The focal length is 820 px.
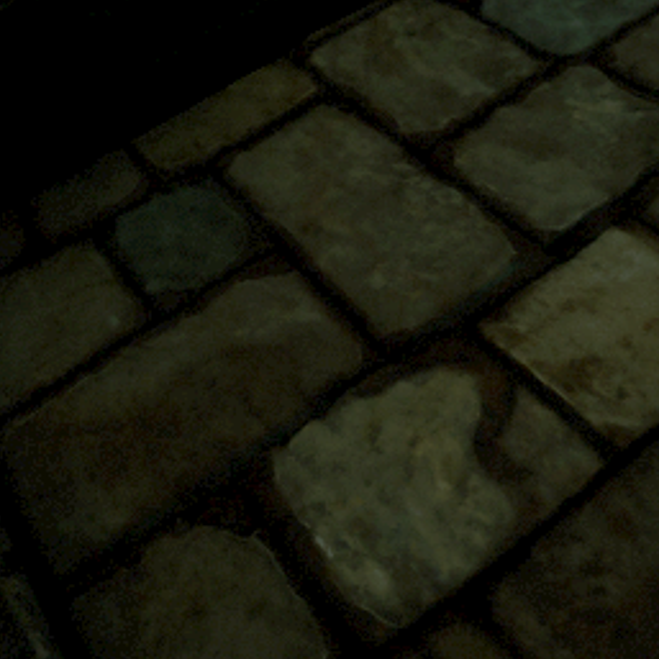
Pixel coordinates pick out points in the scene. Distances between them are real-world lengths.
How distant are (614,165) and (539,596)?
0.77 meters

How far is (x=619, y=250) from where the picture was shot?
150cm

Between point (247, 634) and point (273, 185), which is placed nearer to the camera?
point (247, 634)

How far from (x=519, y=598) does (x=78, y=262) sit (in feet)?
2.90

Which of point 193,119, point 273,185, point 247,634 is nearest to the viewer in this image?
point 247,634

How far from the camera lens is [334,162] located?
1.63m

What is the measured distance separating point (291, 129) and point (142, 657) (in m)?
0.99

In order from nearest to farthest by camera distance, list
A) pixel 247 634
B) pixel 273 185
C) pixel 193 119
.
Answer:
1. pixel 247 634
2. pixel 273 185
3. pixel 193 119

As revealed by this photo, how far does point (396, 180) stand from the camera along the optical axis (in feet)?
5.24

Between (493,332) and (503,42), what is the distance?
0.71 m

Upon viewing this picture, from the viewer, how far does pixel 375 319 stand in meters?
1.45

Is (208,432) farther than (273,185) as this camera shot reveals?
No

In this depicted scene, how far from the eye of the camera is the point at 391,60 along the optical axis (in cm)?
178

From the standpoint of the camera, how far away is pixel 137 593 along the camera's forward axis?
48.2 inches

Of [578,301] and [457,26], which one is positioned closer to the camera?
[578,301]

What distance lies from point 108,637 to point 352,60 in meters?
1.22

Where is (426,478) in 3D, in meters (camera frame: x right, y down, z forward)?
(0.12, 0.20, 1.30)

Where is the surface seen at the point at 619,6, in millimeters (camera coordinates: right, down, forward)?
(607, -695, 1821)

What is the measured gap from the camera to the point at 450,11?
185 cm

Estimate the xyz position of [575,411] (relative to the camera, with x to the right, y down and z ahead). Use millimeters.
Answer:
(336, 100, 1347)

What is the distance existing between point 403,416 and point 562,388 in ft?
0.77

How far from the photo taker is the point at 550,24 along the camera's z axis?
5.92 ft

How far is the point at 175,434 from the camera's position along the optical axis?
1.34m
